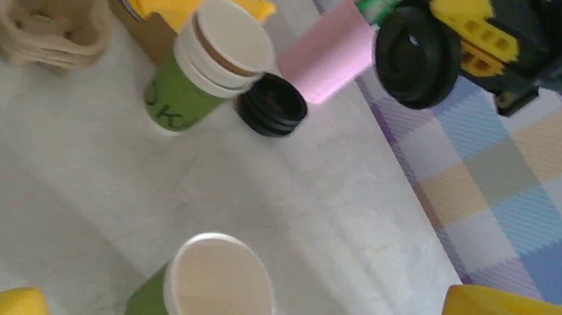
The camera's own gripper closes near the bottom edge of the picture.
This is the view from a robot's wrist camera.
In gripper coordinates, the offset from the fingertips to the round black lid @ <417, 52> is 129 mm right, 24 mm down and 266 mm forward.
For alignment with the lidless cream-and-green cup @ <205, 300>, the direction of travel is left.
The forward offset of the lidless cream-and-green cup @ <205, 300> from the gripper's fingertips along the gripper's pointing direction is 222 mm.
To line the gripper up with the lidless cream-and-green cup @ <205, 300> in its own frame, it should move 29 mm left and 222 mm down.
